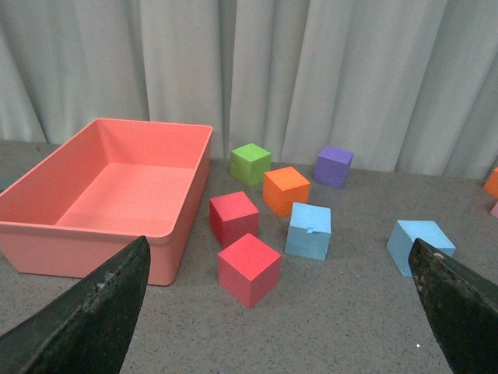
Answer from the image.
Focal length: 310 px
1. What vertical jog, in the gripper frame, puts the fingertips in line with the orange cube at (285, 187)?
Down: 19.3 cm
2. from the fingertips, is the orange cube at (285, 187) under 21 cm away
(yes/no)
No
